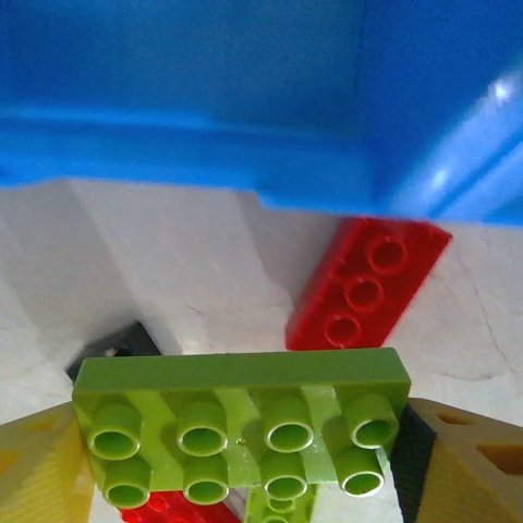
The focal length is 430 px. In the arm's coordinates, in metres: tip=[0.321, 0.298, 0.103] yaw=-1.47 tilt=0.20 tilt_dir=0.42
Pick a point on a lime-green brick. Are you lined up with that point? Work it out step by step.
Lime-green brick: pixel (239, 381)
Where the gripper would land: (245, 424)
Offset right in the image ≈ 0.000 m
Offset up in the image ≈ 0.015 m
Image right, in the arm's axes = (cos(yaw), sin(yaw)) = (cos(-1.47), sin(-1.47)) = (0.101, -0.995)
Image up, in the arm's axes = (-sin(yaw), cos(yaw)) = (0.995, 0.101)
Move = offset right × image right + offset up × image up = 0.000 × (0.101, -0.995) + 0.015 × (0.995, 0.101) = (0.015, 0.002) m
Goal = tip + move = (0.321, 0.298) + (0.015, 0.002) = (0.336, 0.300) m
Distance to move = √(0.015² + 0.002²) = 0.015 m
Lined up (within 0.02 m)? 0.015 < 0.02, so yes
